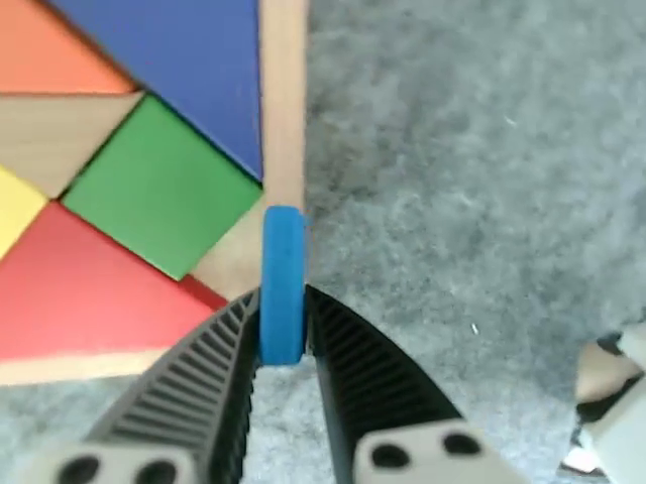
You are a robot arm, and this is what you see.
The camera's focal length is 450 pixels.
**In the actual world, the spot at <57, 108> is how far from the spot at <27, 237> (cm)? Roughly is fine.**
~3 cm.

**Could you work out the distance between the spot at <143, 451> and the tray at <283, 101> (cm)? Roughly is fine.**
~8 cm.

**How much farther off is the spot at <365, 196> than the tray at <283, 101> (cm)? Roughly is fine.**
~2 cm.

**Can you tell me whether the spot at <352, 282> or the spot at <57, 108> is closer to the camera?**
The spot at <57, 108>.

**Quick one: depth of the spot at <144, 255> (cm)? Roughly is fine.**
~12 cm.

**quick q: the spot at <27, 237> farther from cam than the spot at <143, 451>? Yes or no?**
Yes.

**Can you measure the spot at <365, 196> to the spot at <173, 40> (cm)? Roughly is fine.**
~6 cm.

